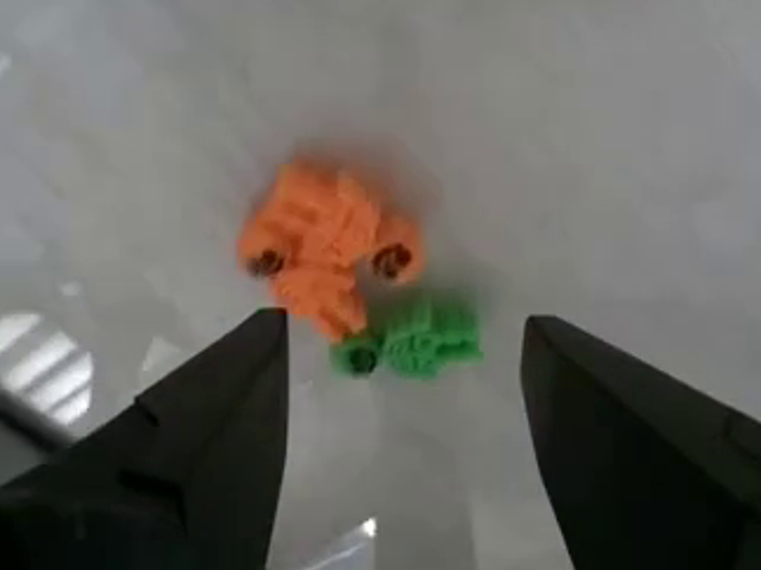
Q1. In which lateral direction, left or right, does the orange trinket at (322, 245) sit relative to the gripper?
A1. left

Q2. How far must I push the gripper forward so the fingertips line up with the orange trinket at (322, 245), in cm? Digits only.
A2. 4.8

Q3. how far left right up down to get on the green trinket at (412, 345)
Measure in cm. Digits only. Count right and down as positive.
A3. 0.7, 3.0

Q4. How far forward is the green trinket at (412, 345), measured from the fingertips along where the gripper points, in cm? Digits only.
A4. 5.0

